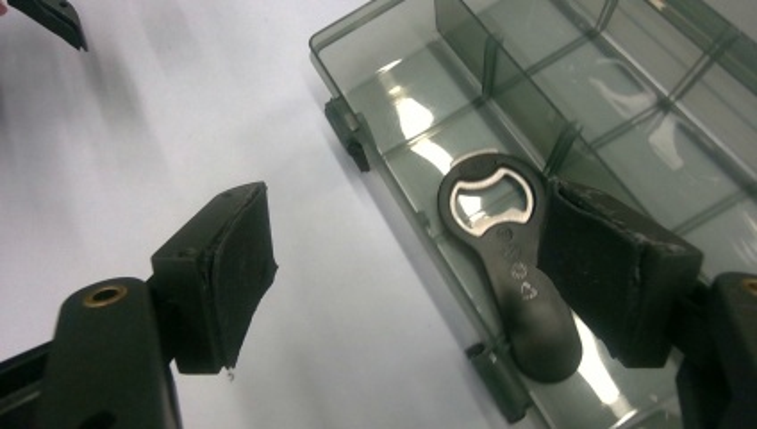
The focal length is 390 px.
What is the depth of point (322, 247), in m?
0.186
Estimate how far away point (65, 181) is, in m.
0.235
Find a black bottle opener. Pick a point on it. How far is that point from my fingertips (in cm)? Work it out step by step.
Where the fingertips would meet: pixel (408, 236), depth ≈ 11.2 cm
Black bottle opener: pixel (502, 236), depth ≈ 16.4 cm
Forward = object depth - fingertip depth = 16.4 - 11.2 = 5.2 cm
Right of the fingertips ≈ 4.4 cm
Down from the fingertips ≈ 0.3 cm
Distance = √(forward² + right² + down²) = √(5.2² + 4.4² + 0.3²) = 6.8 cm
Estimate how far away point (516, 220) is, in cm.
16.8
